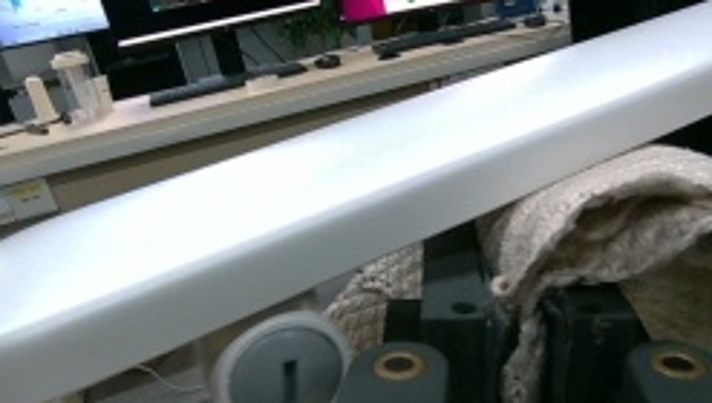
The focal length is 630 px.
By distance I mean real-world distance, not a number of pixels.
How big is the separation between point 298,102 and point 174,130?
0.300m

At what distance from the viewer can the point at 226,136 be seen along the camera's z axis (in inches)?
63.78

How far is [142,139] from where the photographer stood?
155.1 cm

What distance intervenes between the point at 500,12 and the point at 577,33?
65.4 centimetres

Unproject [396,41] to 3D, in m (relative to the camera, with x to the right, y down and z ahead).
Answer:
(0.131, -0.492, 1.946)

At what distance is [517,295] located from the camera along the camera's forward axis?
8.3cm

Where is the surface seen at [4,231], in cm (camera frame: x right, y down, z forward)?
(-79.1, 7.2, 155.1)

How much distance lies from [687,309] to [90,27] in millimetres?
4620

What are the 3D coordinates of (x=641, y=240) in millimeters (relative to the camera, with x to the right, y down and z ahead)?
(40, 5, 82)

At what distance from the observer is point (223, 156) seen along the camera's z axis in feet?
5.362

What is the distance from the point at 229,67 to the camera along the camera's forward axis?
2070mm

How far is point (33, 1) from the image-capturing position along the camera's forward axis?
13.657 ft

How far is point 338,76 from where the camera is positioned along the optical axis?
1.662 meters

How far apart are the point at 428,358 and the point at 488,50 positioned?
1.740 m

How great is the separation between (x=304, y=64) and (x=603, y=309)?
1854 mm

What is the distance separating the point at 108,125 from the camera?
64.15 inches

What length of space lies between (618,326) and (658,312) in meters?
0.025

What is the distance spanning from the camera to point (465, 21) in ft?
6.807
